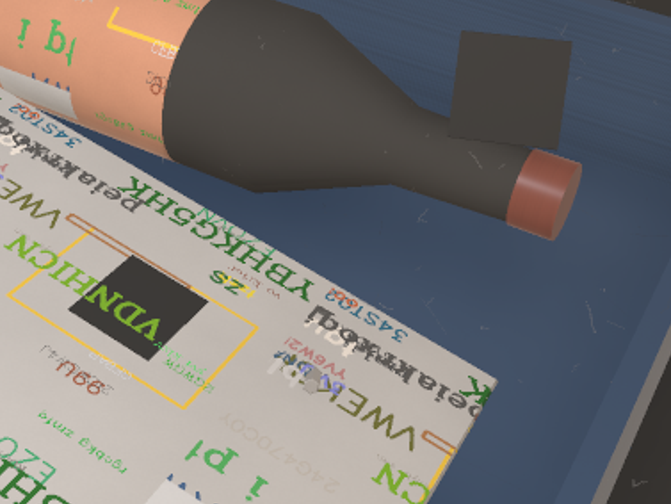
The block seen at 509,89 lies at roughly 0.476 m from the camera.
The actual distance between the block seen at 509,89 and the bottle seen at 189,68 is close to 0.120 m.
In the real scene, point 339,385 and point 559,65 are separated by 0.171 m, point to point.
